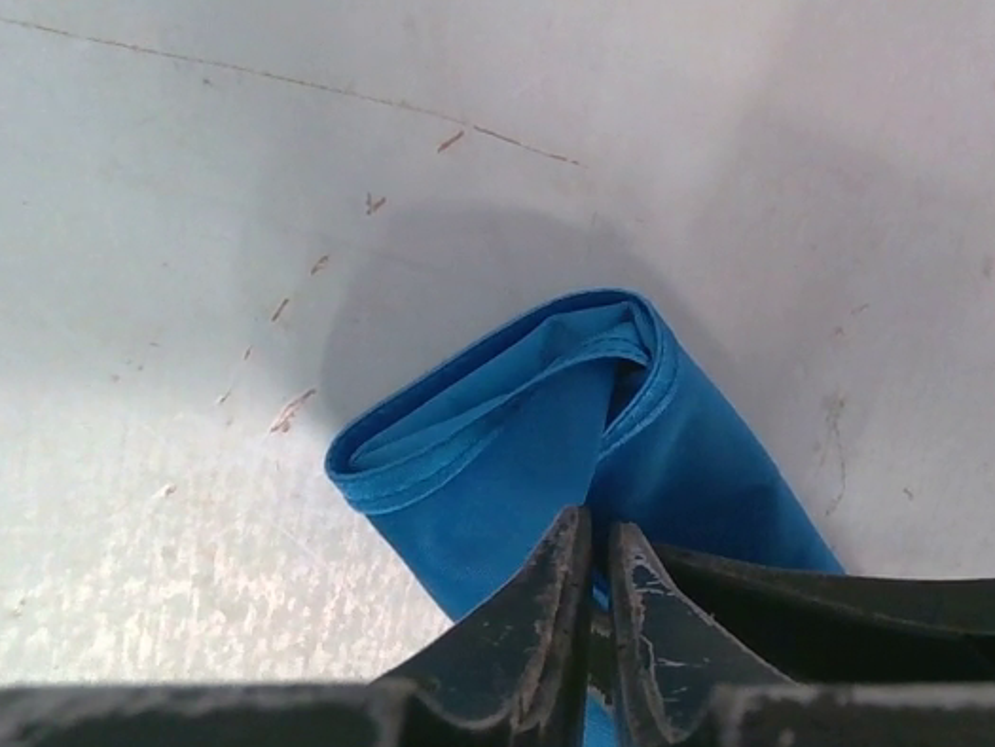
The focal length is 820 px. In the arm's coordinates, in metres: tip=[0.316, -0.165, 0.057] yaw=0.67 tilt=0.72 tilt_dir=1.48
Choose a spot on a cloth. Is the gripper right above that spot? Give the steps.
Cloth: at (573, 414)
Going straight down, the gripper lands at: (511, 471)
Offset right in the picture ≈ 0.014 m
Offset up in the picture ≈ 0.012 m
Picture right, in the arm's axes = (cos(yaw), sin(yaw)) = (cos(0.67), sin(0.67)) = (0.784, 0.621)
Picture up, in the arm's axes = (-sin(yaw), cos(yaw)) = (-0.621, 0.784)
Move = offset right × picture right + offset up × picture up = 0.014 × (0.784, 0.621) + 0.012 × (-0.621, 0.784) = (0.004, 0.018) m
Target = tip + move = (0.316, -0.165) + (0.004, 0.018) = (0.320, -0.147) m
Distance to move = √(0.004² + 0.018²) = 0.018 m
Lined up (within 0.02 m)? 0.018 < 0.02, so yes
